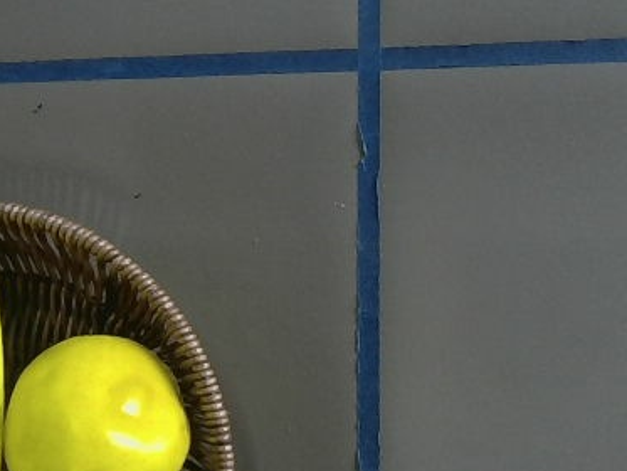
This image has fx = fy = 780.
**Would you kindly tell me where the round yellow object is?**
It is inside the brown woven basket.

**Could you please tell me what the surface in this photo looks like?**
Plain grey, with blue tape lines

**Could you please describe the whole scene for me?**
A brown woven basket is partly in view at the lower left, holding a round, shiny yellow object that looks like a fruit, with a sliver of something else yellow at the left edge. The basket is on a plain grey surface marked with two strips of blue tape that cross near the top. The rest of the surface is mostly empty, apart from a few small specks.

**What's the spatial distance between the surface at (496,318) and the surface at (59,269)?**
Approximately 198 millimetres

